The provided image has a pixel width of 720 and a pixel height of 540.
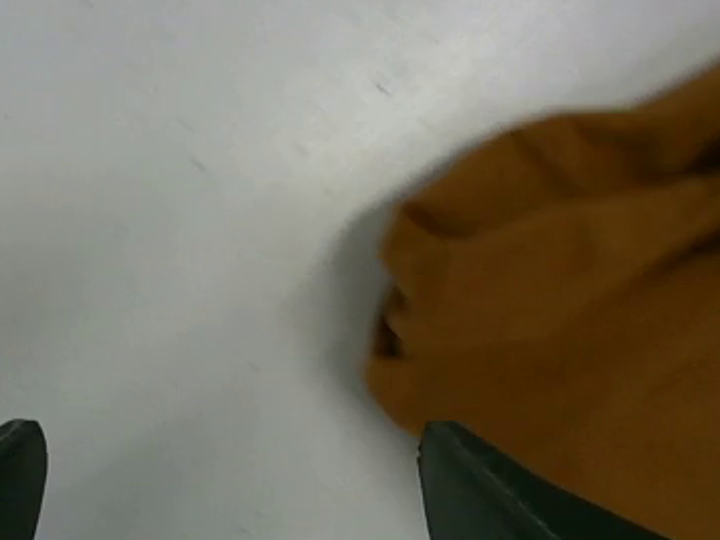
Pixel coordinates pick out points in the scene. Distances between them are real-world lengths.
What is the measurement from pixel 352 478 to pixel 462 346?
61 millimetres

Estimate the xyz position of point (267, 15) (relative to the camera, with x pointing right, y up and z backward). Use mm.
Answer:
(-31, 82, -262)

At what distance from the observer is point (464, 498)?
11.2 centimetres

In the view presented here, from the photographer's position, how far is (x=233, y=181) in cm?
26.2

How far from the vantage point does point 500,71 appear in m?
0.277

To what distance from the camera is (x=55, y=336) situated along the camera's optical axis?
254mm

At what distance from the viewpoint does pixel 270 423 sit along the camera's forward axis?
0.269 metres

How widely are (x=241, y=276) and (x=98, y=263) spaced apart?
4.8 centimetres

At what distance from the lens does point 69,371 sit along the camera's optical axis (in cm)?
25.6

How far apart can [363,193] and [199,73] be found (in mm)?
67

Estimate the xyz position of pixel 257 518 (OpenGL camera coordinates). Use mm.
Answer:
(-36, -88, -270)

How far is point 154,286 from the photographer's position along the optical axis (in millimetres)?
259

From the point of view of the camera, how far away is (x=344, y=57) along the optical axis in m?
0.267

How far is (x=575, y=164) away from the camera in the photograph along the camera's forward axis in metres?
0.275

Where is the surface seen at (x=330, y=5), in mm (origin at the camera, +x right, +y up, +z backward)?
(-11, 86, -266)

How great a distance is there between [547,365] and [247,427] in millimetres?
104

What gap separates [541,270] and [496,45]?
0.076 meters

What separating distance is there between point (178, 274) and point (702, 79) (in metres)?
0.187
